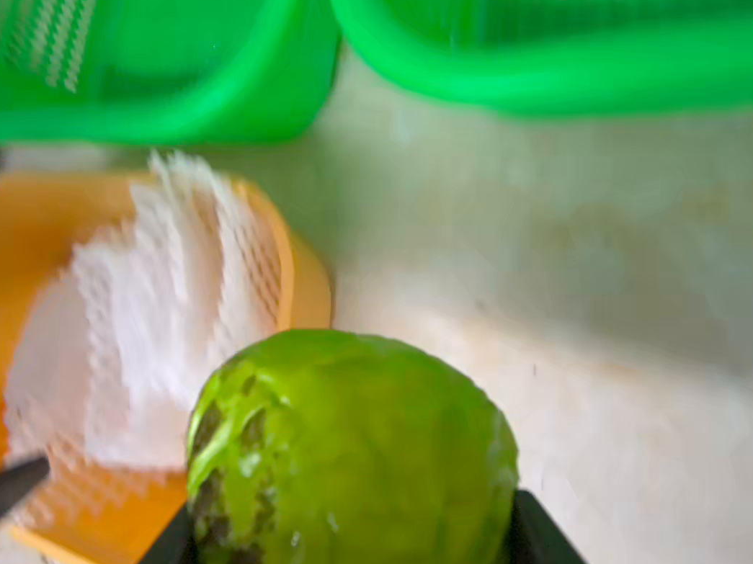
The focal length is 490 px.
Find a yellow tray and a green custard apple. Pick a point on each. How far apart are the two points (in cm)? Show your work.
Yellow tray: pixel (21, 222), depth ≈ 31.0 cm
Green custard apple: pixel (353, 453), depth ≈ 7.3 cm
Gap across the image ≈ 21.2 cm
Depth gap = 31.0 − 7.3 = 23.7 cm
Straight-line distance = √(gap across the image² + depth gap²) = √(21.2² + 23.7²) = 31.8 cm
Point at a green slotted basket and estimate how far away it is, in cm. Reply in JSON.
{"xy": [127, 15], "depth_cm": 36.5}
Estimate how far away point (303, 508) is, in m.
0.07
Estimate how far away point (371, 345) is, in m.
0.09
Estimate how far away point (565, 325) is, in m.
0.21
